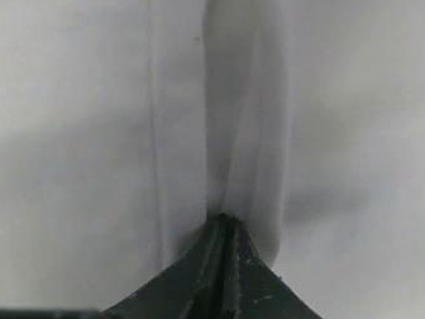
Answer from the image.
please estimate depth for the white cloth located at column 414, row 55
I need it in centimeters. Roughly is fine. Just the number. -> 14
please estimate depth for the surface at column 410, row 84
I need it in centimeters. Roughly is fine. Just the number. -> 15
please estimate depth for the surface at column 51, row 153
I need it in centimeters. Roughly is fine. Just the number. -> 12
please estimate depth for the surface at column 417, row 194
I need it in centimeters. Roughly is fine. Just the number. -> 17
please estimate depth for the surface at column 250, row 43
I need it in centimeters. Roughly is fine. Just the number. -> 13
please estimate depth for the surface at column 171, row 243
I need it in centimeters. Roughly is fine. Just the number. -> 15
